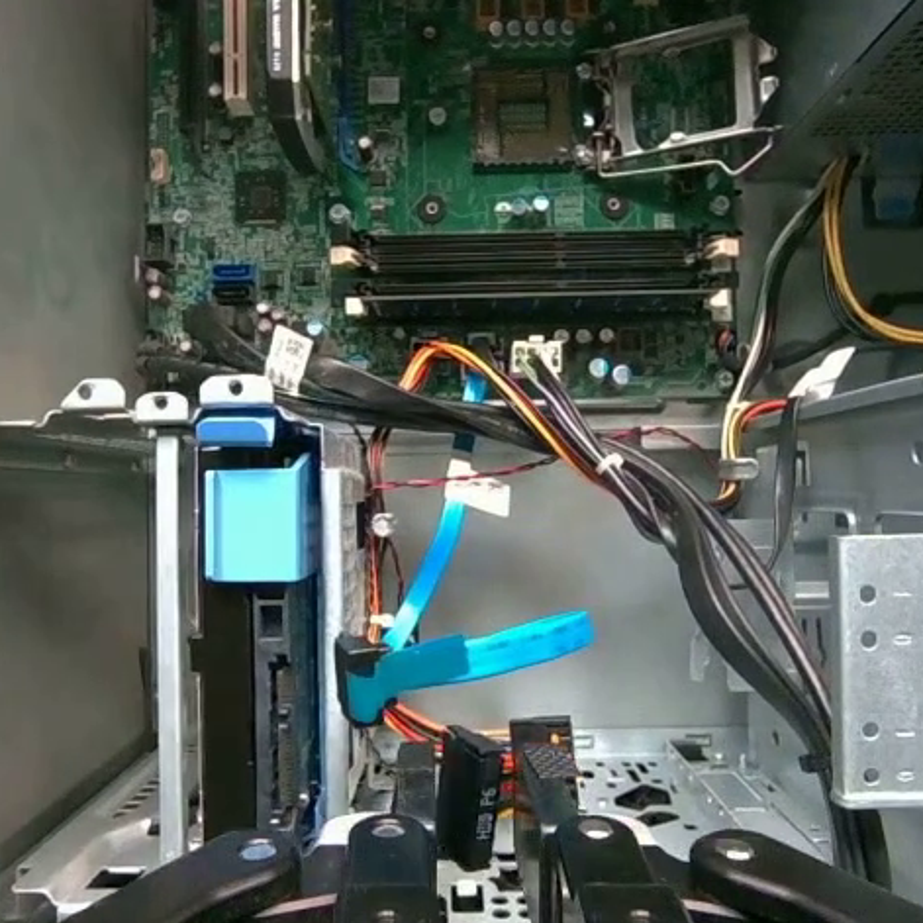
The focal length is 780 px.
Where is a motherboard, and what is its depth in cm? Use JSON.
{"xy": [379, 181], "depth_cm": 32.0}
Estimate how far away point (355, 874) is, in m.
0.10
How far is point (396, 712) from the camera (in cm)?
23.7
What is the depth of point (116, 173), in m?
0.30
